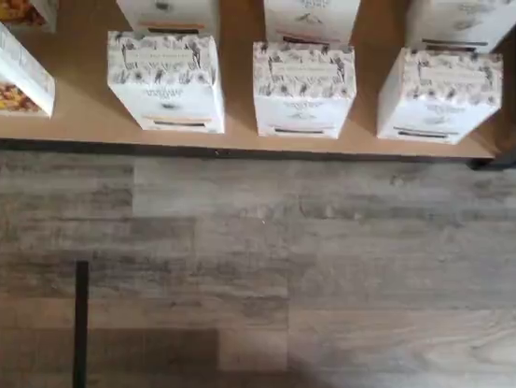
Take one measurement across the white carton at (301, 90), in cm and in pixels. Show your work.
Physical span ≈ 12.0 cm
Opposite edges: (254, 89), (355, 92)
Span in pixels = √((355 − 254)² + (92 − 89)²) = 101 px
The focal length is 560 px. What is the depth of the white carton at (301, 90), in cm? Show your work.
Distance from the camera = focal length × physical span ÷ span in pixels = 560 × 12.0 ÷ 101 = 66.5 cm
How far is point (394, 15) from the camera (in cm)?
87.1
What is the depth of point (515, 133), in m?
0.86
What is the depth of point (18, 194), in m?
0.88
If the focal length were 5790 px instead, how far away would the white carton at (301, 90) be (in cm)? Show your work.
Distance from the camera = focal length × physical span ÷ span in pixels = 5790 × 12.0 ÷ 101 = 687.9 cm
